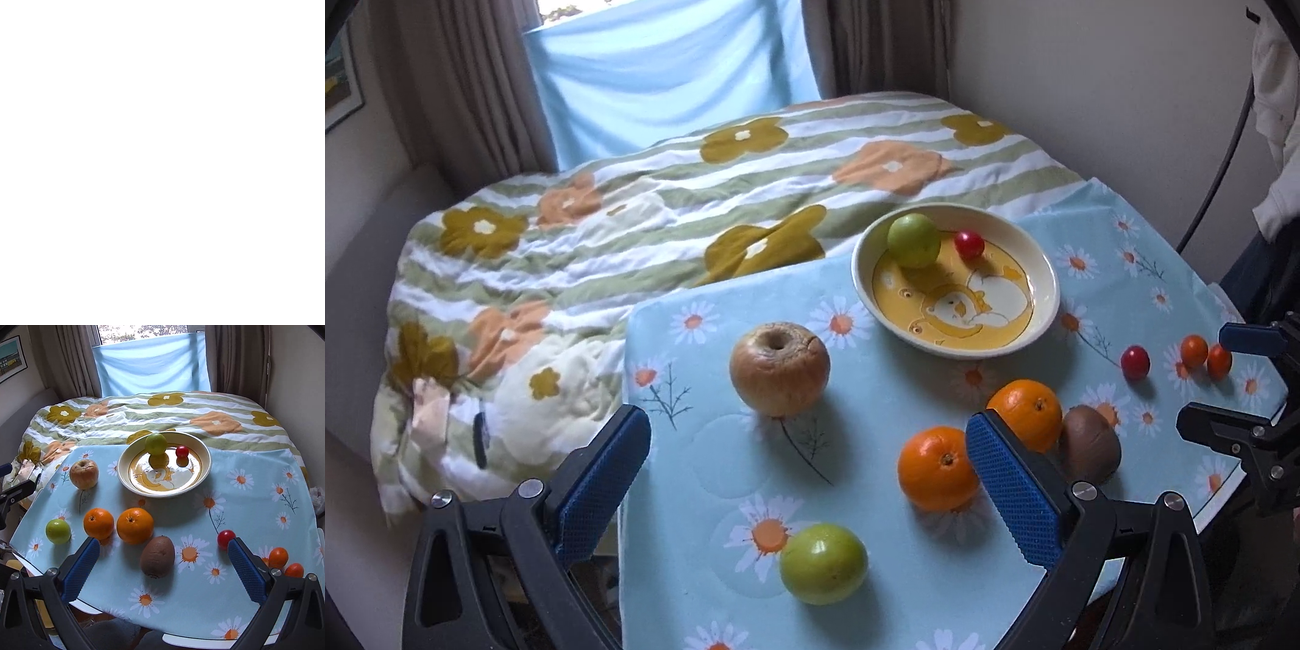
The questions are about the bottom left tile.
- From the viewpoint of this shot, is the bowl at (166, 481) under 200mm away?
- nope
- The spot at (172, 461) closer than 170mm to the lens?
- nope
- Distance of the spot at (97, 569) from camera < 100mm?
- nope
- What's the as-the-crow-flies distance from the bowl at (166, 481) to the spot at (97, 569)? (in millimeters)
- They're about 216mm apart.
- Is the spot at (168, 594) nearer to the camera than the spot at (37, 557), or the other way round?
- The spot at (168, 594) is closest.
- Of the spot at (129, 595) and the spot at (258, 558), which has the smaller depth?
- The spot at (258, 558) sits closer.
- Compute the depth of the spot at (120, 379) in camera coordinates. (in millimeters)
- Close to 1269mm.
